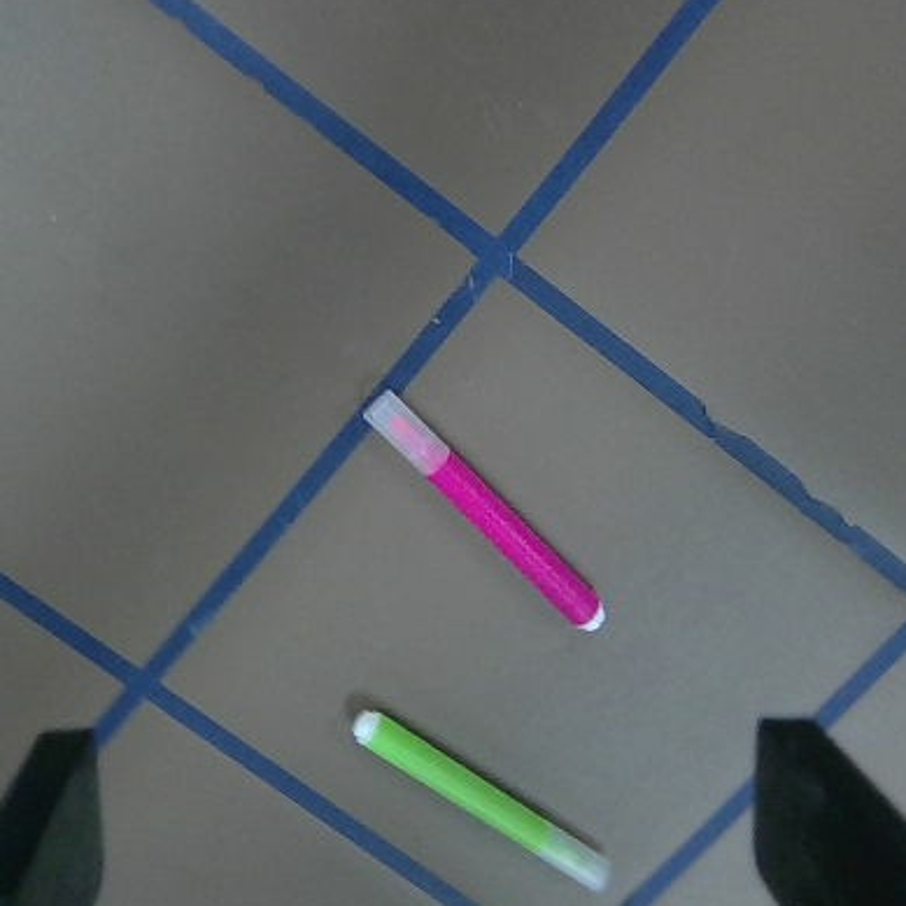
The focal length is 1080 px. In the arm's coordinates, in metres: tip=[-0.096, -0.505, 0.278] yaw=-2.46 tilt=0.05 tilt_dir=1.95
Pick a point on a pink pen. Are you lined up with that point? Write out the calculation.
Pink pen: pixel (457, 480)
Where the gripper would land: (382, 387)
Offset right in the picture: about 0.030 m
Offset up in the picture: about -0.038 m
Picture right, in the arm's axes = (cos(yaw), sin(yaw)) = (cos(-2.46), sin(-2.46)) = (-0.777, -0.630)
Picture up, in the arm's axes = (-sin(yaw), cos(yaw)) = (0.630, -0.777)
Move = offset right * picture right + offset up * picture up = 0.030 * (-0.777, -0.630) + (-0.038) * (0.630, -0.777) = (-0.047, 0.011) m
New position = tip + move = (-0.096, -0.505) + (-0.047, 0.011) = (-0.143, -0.494) m
Length of the move = sqrt((-0.047)^2 + 0.011^2) = 0.048 m
Lined up (within 0.02 m)? 0.048 >= 0.02, so no
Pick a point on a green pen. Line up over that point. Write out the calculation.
Green pen: pixel (378, 732)
Where the gripper would land: (382, 387)
Offset right in the picture: about -0.004 m
Offset up in the picture: about -0.150 m
Picture right, in the arm's axes = (cos(yaw), sin(yaw)) = (cos(-2.46), sin(-2.46)) = (-0.777, -0.630)
Picture up, in the arm's axes = (-sin(yaw), cos(yaw)) = (0.630, -0.777)
Move = offset right * picture right + offset up * picture up = -0.004 * (-0.777, -0.630) + (-0.150) * (0.630, -0.777) = (-0.091, 0.119) m
New position = tip + move = (-0.096, -0.505) + (-0.091, 0.119) = (-0.187, -0.386) m
Length of the move = sqrt((-0.091)^2 + 0.119^2) = 0.150 m
Lined up to begin with (within 0.02 m)? 0.150 >= 0.02, so no
